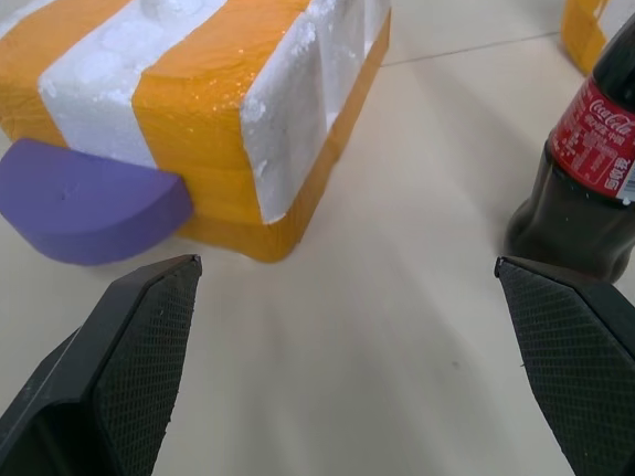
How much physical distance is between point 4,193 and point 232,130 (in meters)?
0.122

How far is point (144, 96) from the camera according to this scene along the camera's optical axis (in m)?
0.176

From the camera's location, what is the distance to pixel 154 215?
0.195 metres

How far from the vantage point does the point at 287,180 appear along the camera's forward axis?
208mm

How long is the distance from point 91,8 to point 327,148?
0.479ft

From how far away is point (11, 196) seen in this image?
0.203 metres

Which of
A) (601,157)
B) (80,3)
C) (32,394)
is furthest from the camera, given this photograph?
(80,3)

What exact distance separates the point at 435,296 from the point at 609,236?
0.077 meters

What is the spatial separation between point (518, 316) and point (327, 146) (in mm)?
178

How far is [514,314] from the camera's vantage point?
0.318 ft

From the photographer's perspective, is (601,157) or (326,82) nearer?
(601,157)

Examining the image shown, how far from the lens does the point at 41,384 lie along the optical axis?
57 millimetres

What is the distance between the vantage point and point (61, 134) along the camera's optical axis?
0.210 meters

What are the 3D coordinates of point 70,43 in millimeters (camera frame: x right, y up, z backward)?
(-119, 93, -205)

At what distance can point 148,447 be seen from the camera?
70 millimetres

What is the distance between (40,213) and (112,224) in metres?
0.039

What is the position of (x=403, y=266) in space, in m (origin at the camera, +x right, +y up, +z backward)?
(0.044, -0.015, -0.226)

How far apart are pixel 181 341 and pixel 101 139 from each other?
0.152 meters

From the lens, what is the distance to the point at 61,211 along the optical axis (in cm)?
19.5

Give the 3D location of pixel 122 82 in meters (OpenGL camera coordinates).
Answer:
(-0.083, 0.066, -0.182)

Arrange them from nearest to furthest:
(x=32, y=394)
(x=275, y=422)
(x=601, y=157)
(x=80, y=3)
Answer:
(x=32, y=394)
(x=601, y=157)
(x=275, y=422)
(x=80, y=3)

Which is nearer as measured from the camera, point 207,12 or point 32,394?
point 32,394

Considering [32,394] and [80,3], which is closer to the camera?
[32,394]
